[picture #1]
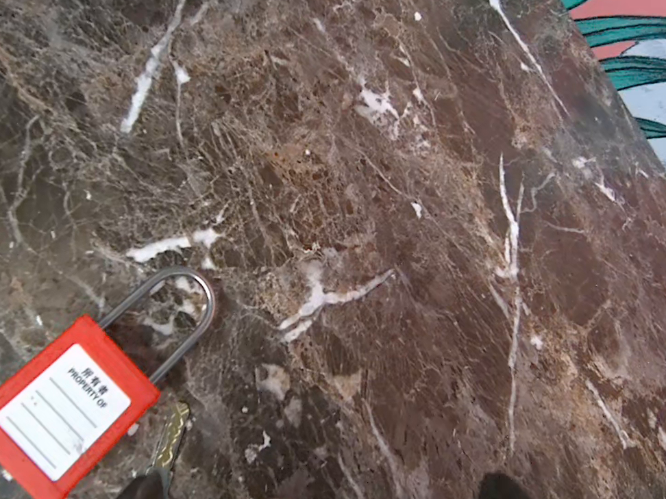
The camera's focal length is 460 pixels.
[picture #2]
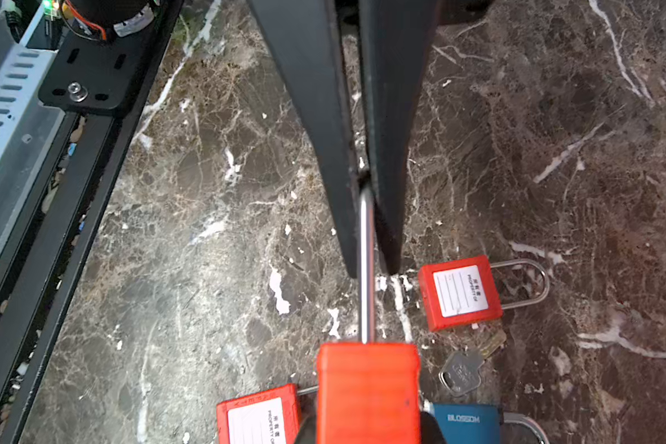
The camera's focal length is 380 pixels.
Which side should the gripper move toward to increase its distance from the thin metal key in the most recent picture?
Left.
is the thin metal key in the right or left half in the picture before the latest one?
Left.
